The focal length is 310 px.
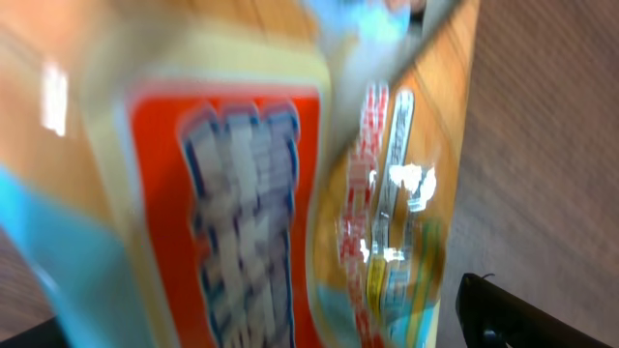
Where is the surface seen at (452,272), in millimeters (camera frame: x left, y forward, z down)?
(-53, 114, 36)

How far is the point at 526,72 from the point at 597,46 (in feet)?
0.09

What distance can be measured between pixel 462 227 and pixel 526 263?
0.03 m

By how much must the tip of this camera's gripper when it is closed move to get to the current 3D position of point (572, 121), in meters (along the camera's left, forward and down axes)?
(-0.093, 0.013, -0.053)

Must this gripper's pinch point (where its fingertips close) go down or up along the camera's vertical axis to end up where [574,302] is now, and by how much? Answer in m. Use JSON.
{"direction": "down", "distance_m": 0.018}

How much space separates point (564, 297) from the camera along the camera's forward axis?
0.13 metres

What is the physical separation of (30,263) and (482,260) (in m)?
0.15

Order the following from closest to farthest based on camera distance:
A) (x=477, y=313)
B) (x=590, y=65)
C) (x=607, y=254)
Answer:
(x=477, y=313) < (x=590, y=65) < (x=607, y=254)

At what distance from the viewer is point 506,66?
10.0cm

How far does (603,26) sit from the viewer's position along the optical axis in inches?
4.00

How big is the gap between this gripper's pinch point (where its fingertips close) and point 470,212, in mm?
63

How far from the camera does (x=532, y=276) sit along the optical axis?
12.1 centimetres

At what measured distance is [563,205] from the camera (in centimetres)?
11.5

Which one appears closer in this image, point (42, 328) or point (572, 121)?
point (42, 328)

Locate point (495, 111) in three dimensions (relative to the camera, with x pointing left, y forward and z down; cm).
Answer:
(-6.2, 10.2, -2.0)

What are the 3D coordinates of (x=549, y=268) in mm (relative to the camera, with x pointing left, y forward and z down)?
(-95, 121, 37)

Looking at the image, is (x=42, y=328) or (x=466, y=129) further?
(x=466, y=129)

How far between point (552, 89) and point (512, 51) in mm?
21

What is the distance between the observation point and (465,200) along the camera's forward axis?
4.26 inches

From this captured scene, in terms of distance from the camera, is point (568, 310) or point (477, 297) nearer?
point (477, 297)

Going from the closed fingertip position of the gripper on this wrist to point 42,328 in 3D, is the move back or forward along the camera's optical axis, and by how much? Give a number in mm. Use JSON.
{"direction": "back", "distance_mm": 34}

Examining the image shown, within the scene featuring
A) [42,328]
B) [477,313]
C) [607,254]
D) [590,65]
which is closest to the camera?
[42,328]

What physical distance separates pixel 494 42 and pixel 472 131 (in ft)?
0.09

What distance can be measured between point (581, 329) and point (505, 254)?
57 mm

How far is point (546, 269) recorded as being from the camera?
0.397ft

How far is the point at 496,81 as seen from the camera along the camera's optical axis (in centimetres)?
10.0

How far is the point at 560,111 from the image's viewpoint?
0.349ft
